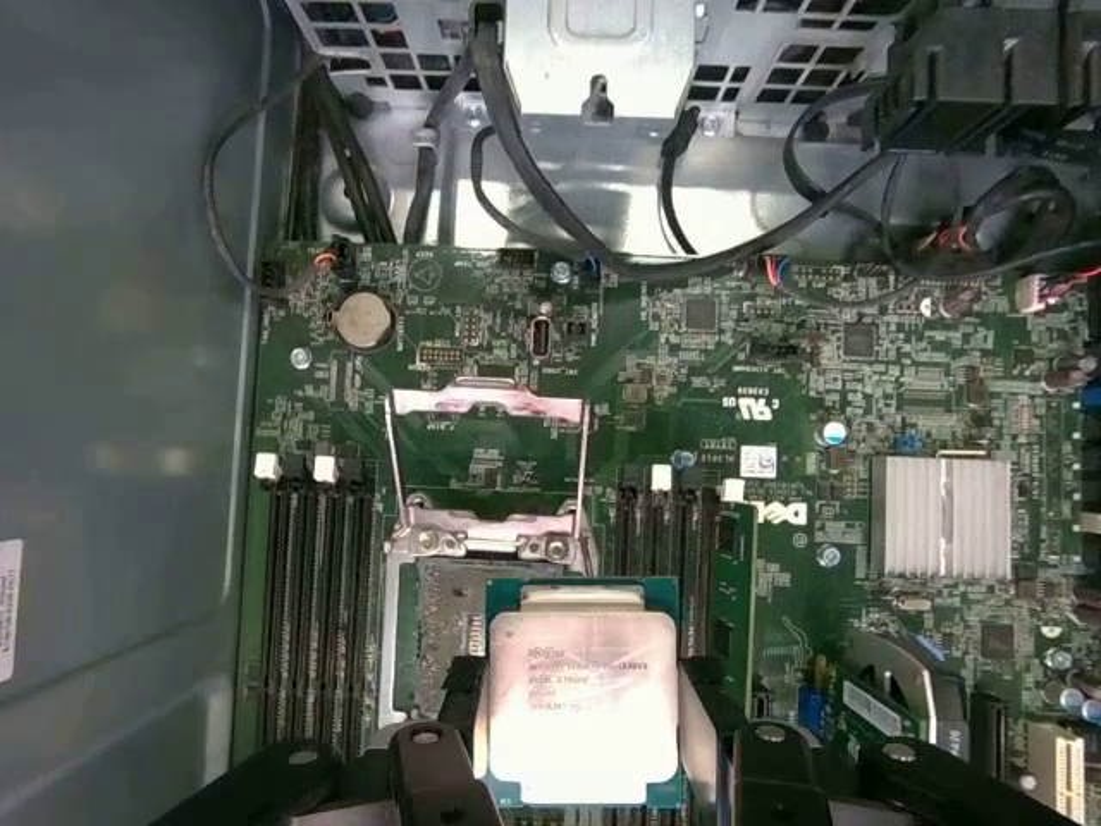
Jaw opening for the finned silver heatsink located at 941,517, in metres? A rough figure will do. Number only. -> 0.05
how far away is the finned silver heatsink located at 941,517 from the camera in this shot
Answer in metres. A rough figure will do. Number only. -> 0.23
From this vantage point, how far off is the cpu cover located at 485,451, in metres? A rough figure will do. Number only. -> 0.25
